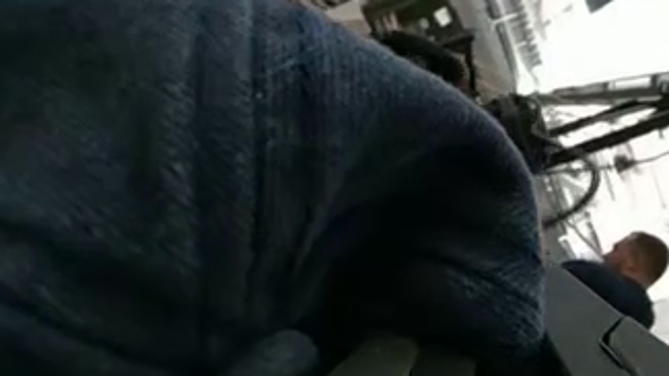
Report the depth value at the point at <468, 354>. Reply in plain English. Roughly 68 millimetres from the viewpoint.
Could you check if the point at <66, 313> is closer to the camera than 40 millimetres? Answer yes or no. no
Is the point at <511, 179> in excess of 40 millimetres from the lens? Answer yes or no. yes
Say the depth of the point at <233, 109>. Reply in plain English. It's about 82 millimetres away.
